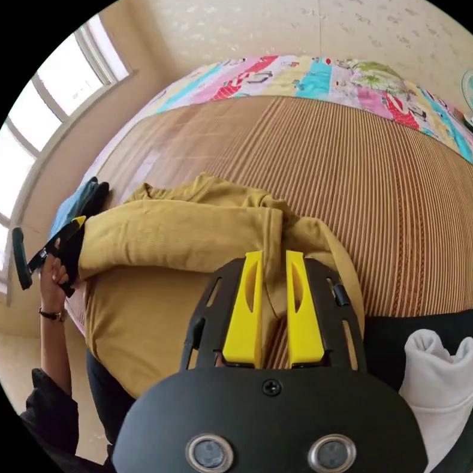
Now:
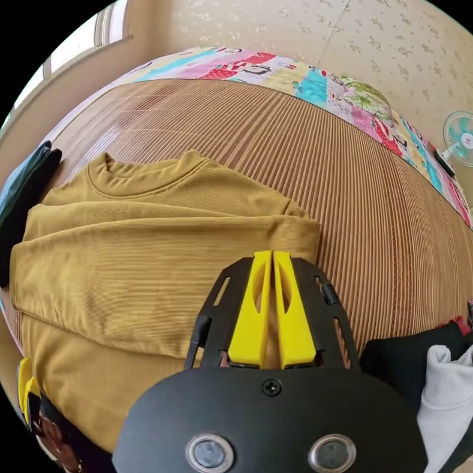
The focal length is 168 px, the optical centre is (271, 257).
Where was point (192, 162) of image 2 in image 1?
[202, 181]
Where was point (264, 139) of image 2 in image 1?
[264, 148]
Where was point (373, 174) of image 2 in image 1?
[378, 154]
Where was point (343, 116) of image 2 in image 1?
[347, 101]
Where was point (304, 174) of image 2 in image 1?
[298, 171]
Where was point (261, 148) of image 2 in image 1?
[261, 157]
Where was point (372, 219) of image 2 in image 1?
[373, 201]
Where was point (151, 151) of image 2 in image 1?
[178, 176]
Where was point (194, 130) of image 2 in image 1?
[208, 153]
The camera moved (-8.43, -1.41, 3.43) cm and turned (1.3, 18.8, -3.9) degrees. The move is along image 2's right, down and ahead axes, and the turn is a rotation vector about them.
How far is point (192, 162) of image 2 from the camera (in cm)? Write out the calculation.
Match in image 1: (202, 181)
Lens distortion: too large to triangulate
Estimated depth ≈ 17.7 cm
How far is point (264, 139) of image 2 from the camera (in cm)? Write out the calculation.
Match in image 1: (264, 148)
Lens distortion: too large to triangulate
Estimated depth ≈ 24.9 cm
